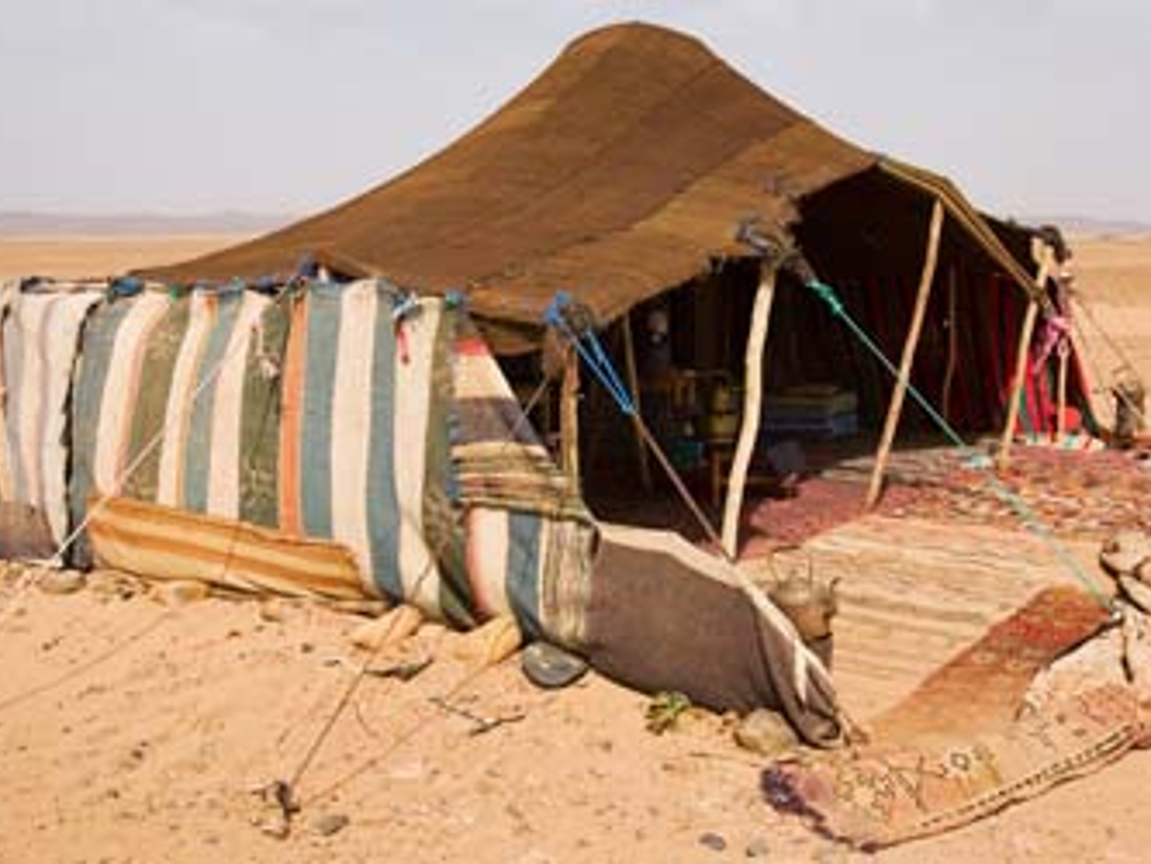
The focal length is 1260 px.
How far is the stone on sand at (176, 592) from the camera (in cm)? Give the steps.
Opposite edges: (151, 594), (212, 588)
True size ~ 33.5 cm
Size in the image = sqrt((212 - 151)**2 + (594 - 588)**2) = 61 px
Depth = focal length * true size / size in the image = 1260 * 33.5 / 61 = 692.0 cm
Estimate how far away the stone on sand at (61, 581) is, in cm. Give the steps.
Opposite edges: (38, 582), (86, 582)
True size ~ 27.1 cm
Size in the image = 86 - 38 = 48 px
Depth = focal length * true size / size in the image = 1260 * 27.1 / 48 = 711.4 cm
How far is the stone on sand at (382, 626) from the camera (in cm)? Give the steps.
Opposite edges: (356, 646), (420, 613)
True size ~ 35.6 cm
Size in the image = sqrt((420 - 356)**2 + (646 - 613)**2) = 72 px
Depth = focal length * true size / size in the image = 1260 * 35.6 / 72 = 623.0 cm
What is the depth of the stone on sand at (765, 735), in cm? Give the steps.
Opposite edges: (732, 732), (795, 732)
True size ~ 25.5 cm
Size in the image = 795 - 732 = 63 px
Depth = focal length * true size / size in the image = 1260 * 25.5 / 63 = 510.0 cm
